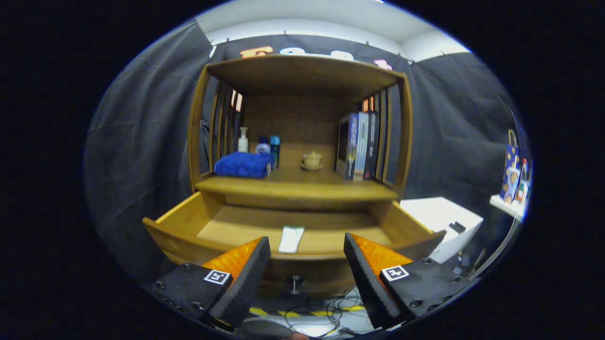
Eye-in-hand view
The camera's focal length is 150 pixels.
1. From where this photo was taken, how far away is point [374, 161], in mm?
481 millimetres
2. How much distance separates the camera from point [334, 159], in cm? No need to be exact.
69 centimetres
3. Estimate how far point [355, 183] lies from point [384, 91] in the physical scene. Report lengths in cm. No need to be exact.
41 centimetres
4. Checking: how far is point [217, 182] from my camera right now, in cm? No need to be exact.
36 centimetres
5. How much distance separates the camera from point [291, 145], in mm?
664 millimetres
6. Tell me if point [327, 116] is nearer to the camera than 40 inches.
yep
